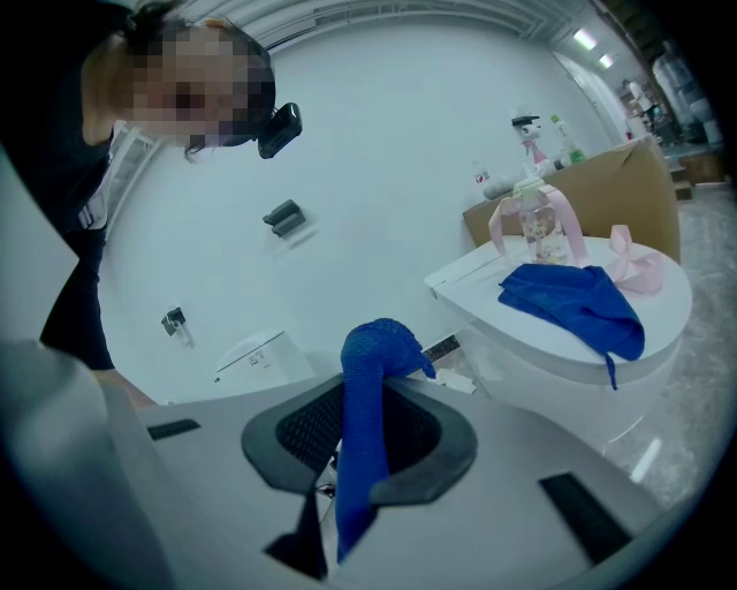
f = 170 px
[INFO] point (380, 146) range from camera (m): 0.76
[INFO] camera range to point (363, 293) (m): 0.88
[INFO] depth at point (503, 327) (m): 0.24
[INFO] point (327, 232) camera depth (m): 0.83
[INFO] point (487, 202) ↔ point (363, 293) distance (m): 0.72
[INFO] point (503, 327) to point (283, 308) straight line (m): 0.94
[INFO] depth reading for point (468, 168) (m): 0.76
